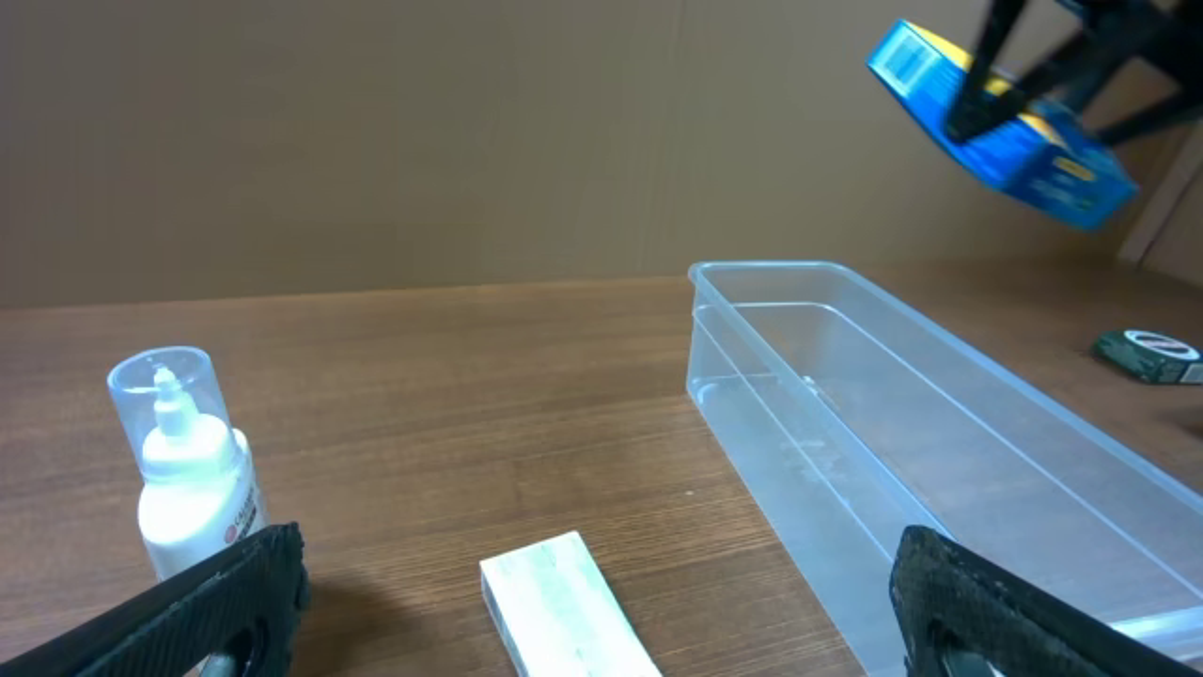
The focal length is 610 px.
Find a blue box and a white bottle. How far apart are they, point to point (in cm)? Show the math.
Blue box: pixel (1038, 158), depth ≈ 25.3 cm
White bottle: pixel (202, 501), depth ≈ 20.9 cm
Difference across the image ≈ 34.7 cm
Depth difference = 25.3 − 20.9 = 4.4 cm
Distance = √(difference across the image² + depth difference²) = √(34.7² + 4.4²) = 35.0 cm
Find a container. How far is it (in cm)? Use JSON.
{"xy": [884, 433], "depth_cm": 42.9}
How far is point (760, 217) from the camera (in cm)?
67.3
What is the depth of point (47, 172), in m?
0.457
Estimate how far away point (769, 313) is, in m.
0.461
